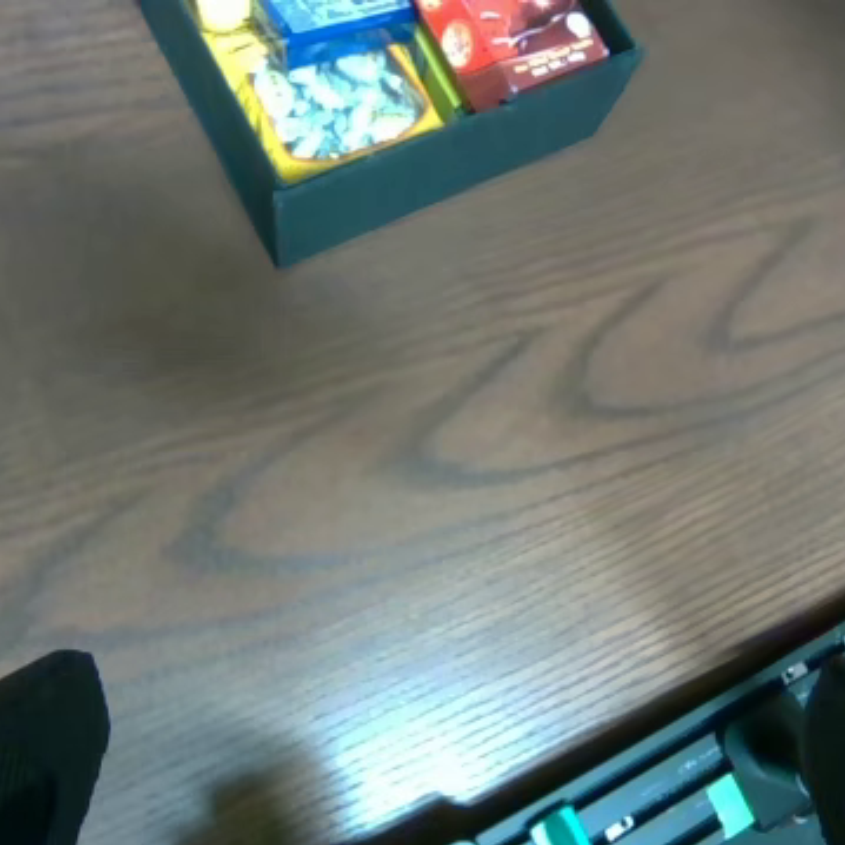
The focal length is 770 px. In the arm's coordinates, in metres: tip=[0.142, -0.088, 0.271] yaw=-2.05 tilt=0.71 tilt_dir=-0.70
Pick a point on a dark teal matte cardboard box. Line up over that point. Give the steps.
Dark teal matte cardboard box: pixel (325, 210)
Where the gripper would land: (333, 630)
Gap right in the picture ≈ -0.013 m
Gap up in the picture ≈ 0.194 m
Picture right, in the arm's axes = (cos(yaw), sin(yaw)) = (cos(-2.05), sin(-2.05)) = (-0.461, -0.887)
Picture up, in the arm's axes = (-sin(yaw), cos(yaw)) = (0.887, -0.461)
Move = gap right × picture right + gap up × picture up = -0.013 × (-0.461, -0.887) + 0.194 × (0.887, -0.461) = (0.178, -0.078) m
Target = tip + move = (0.142, -0.088) + (0.178, -0.078) = (0.320, -0.166) m
Length of the move = √(0.178² + (-0.078)²) = 0.194 m
Lined up to begin with (within 0.02 m)? 0.194 ≥ 0.02, so no
